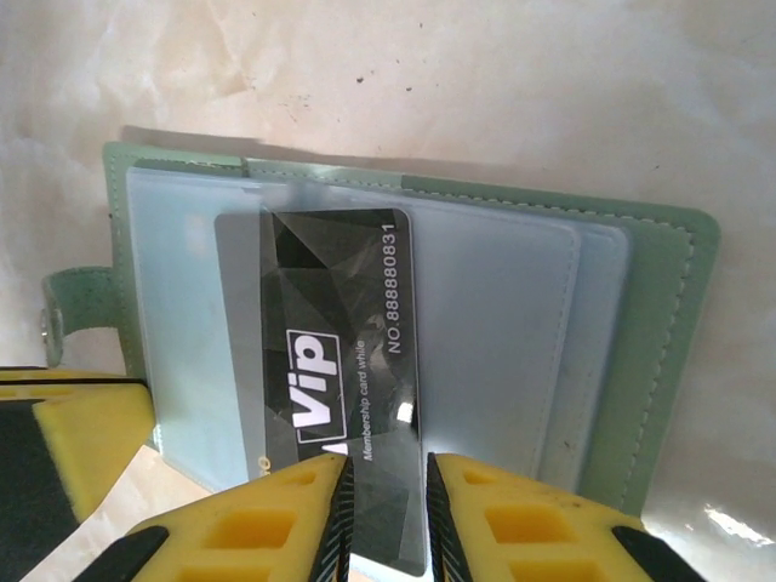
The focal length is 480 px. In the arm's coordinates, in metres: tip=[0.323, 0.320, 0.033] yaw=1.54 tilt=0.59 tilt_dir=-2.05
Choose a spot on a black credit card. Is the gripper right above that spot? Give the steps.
Black credit card: pixel (337, 351)
Spot straight below the gripper: (422, 446)
Error right in the image ≈ -0.021 m
Error up in the image ≈ 0.019 m
Image right, in the arm's axes = (cos(yaw), sin(yaw)) = (cos(1.54), sin(1.54)) = (0.031, 1.000)
Image up, in the arm's axes = (-sin(yaw), cos(yaw)) = (-1.000, 0.031)
Move = error right · image right + error up · image up = -0.021 · (0.031, 1.000) + 0.019 · (-1.000, 0.031) = (-0.020, -0.020) m
New position = tip + move = (0.323, 0.320) + (-0.020, -0.020) = (0.303, 0.300) m
Distance to move = √((-0.020)² + (-0.020)²) = 0.028 m
Lined up (within 0.02 m)? 0.028 ≥ 0.02, so no
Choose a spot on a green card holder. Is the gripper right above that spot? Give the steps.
Green card holder: pixel (674, 241)
Spot straight below the gripper: (422, 446)
Error right in the image ≈ 0.044 m
Error up in the image ≈ 0.046 m
Image right, in the arm's axes = (cos(yaw), sin(yaw)) = (cos(1.54), sin(1.54)) = (0.031, 1.000)
Image up, in the arm's axes = (-sin(yaw), cos(yaw)) = (-1.000, 0.031)
Move = error right · image right + error up · image up = 0.044 · (0.031, 1.000) + 0.046 · (-1.000, 0.031) = (-0.045, 0.045) m
New position = tip + move = (0.323, 0.320) + (-0.045, 0.045) = (0.278, 0.365) m
Distance to move = √((-0.045)² + 0.045²) = 0.064 m
Lined up (within 0.02 m)? 0.064 ≥ 0.02, so no
